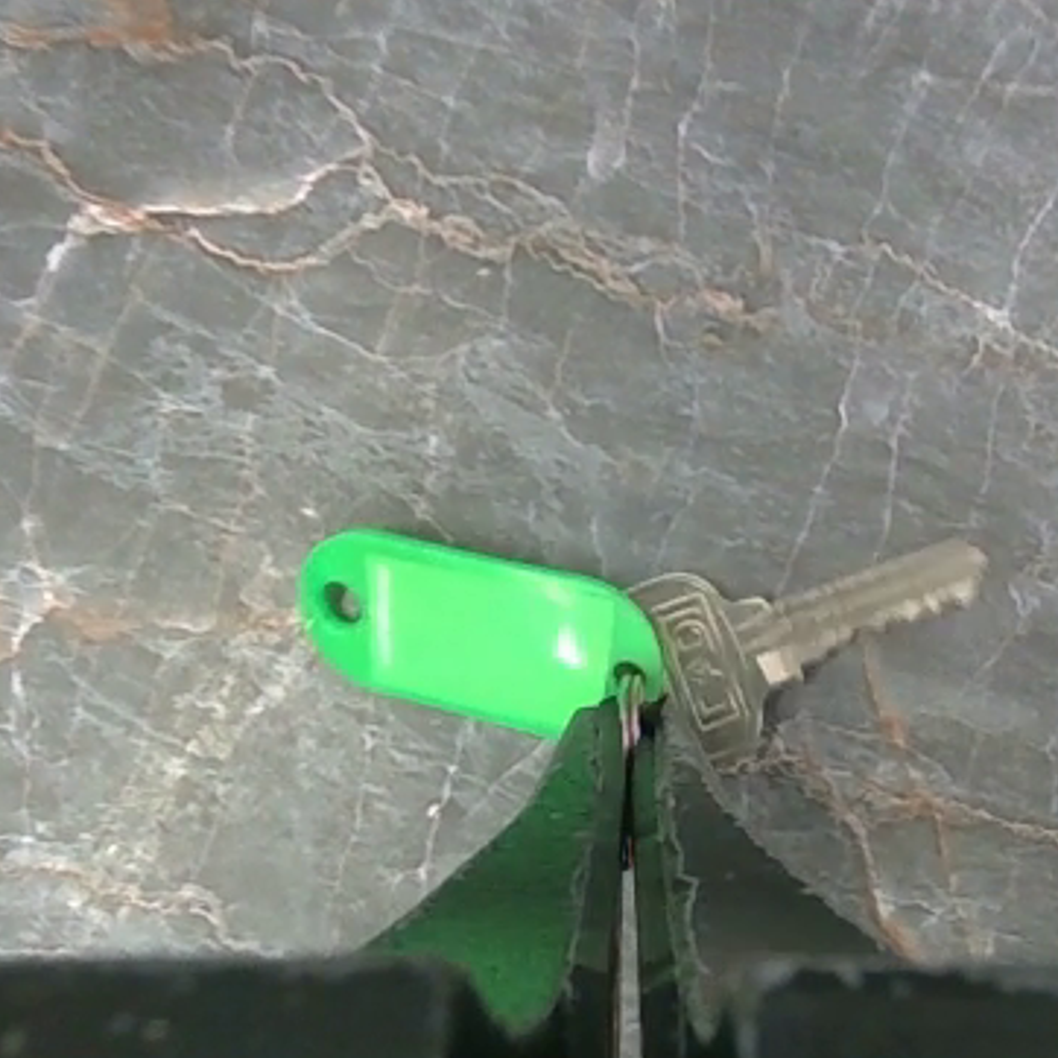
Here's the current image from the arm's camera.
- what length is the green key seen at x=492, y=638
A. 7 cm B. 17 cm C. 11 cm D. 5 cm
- D
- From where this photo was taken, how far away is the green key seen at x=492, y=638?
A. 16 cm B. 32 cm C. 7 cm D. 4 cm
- A
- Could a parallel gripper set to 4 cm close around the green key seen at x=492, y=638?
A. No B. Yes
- B
